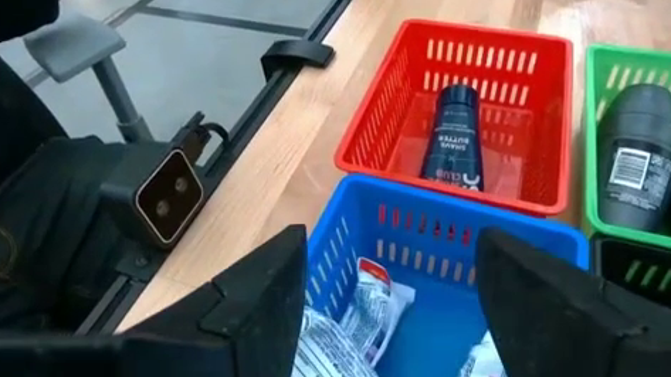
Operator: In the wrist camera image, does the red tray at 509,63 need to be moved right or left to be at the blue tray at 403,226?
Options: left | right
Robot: left
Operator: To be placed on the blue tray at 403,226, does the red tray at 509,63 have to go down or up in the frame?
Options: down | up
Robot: down
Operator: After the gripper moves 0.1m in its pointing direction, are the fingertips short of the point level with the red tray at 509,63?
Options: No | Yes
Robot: Yes
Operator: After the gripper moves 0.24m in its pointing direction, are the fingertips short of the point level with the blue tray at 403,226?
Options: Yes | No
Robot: No
